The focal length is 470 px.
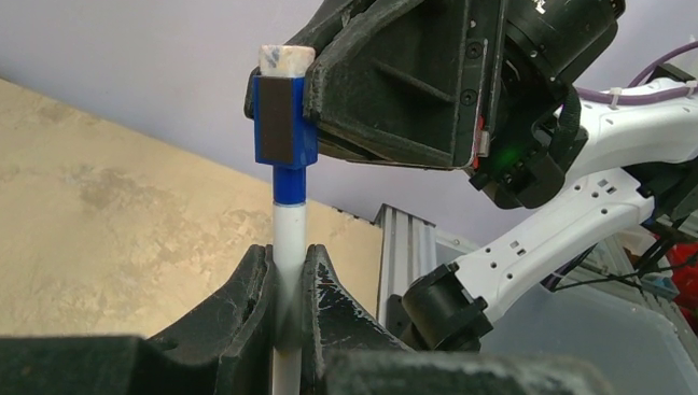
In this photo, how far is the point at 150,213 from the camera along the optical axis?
1.988ft

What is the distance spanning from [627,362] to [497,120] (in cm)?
65.6

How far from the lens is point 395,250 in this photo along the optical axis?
0.739m

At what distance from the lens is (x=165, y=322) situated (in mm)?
499

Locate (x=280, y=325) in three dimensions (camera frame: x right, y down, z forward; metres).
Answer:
(-0.018, 0.034, 0.123)

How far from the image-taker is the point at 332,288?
0.106m

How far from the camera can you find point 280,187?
0.390 ft

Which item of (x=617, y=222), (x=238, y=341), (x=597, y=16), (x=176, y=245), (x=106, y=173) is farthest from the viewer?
(x=106, y=173)

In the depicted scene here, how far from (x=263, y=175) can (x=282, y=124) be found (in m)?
0.688

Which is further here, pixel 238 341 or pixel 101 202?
pixel 101 202

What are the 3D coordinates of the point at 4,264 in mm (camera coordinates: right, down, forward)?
(-370, 72, 472)

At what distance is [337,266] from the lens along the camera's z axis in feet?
2.204

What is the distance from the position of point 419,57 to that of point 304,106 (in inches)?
2.86

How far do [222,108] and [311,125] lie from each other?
65.8 centimetres

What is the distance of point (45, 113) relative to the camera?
26.56 inches

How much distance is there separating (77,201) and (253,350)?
1.960ft

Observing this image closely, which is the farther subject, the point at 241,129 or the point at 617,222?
the point at 241,129

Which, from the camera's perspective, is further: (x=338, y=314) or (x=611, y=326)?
(x=611, y=326)

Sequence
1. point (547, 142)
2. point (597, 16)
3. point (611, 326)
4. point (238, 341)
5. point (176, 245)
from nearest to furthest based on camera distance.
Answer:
point (238, 341)
point (597, 16)
point (547, 142)
point (176, 245)
point (611, 326)

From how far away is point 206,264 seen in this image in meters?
0.580

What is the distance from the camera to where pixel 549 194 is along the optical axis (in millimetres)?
303

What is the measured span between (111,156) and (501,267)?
54.8cm

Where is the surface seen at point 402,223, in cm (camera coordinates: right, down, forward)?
(8.8, 4.3, 79.9)
